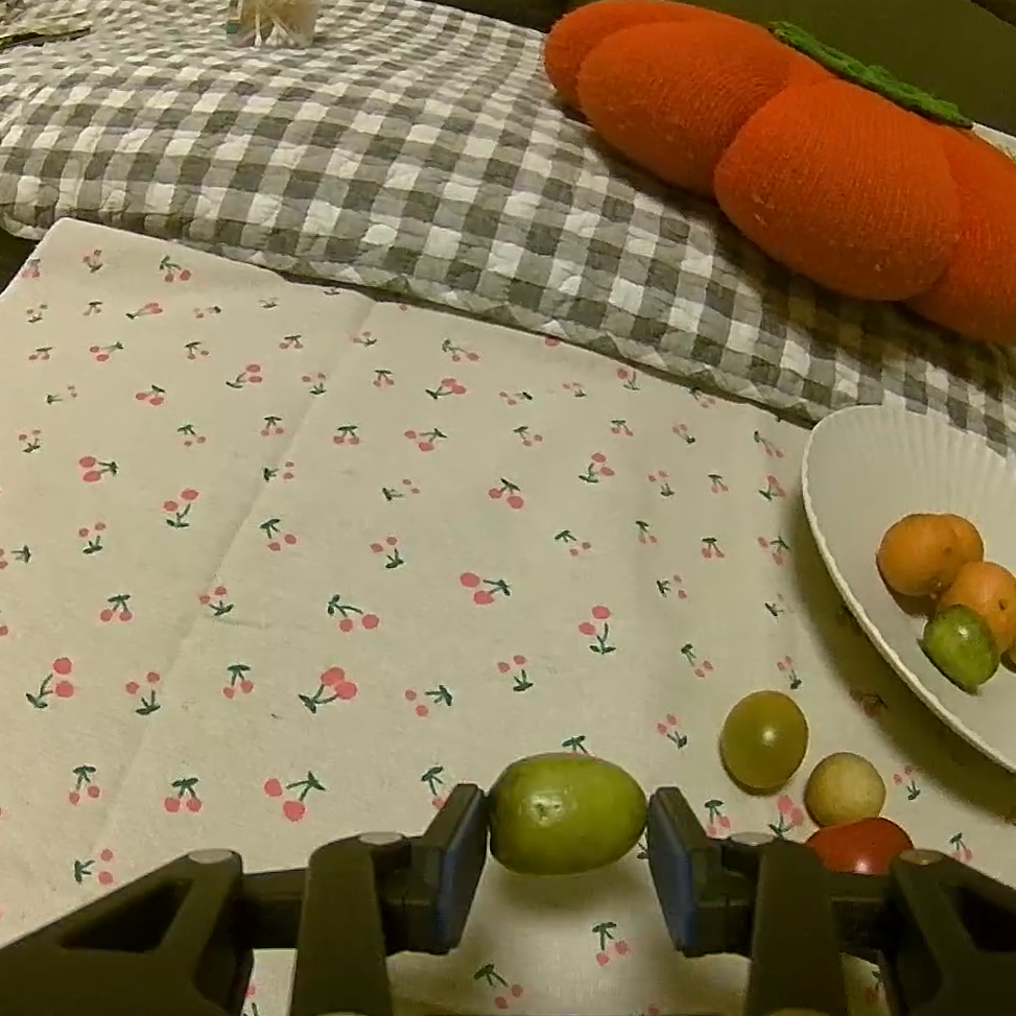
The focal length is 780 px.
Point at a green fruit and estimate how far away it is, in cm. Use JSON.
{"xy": [564, 812], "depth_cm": 15.1}
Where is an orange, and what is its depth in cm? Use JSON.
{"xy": [982, 586], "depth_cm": 29.6}
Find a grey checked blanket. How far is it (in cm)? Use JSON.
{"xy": [407, 157], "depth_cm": 33.4}
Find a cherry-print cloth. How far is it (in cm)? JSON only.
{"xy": [204, 548], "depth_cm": 24.0}
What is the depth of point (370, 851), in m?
0.104
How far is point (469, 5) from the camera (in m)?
0.623
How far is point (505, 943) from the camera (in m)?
0.196
